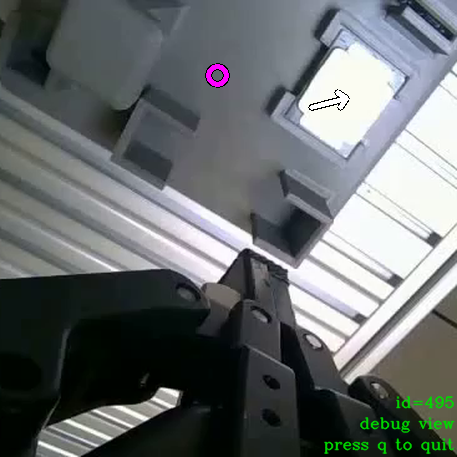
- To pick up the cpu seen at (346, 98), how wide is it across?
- 1.7 in
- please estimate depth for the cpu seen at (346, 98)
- 10.8 in
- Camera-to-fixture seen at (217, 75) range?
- 11.0 in
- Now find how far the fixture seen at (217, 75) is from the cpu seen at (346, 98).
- 2.9 in
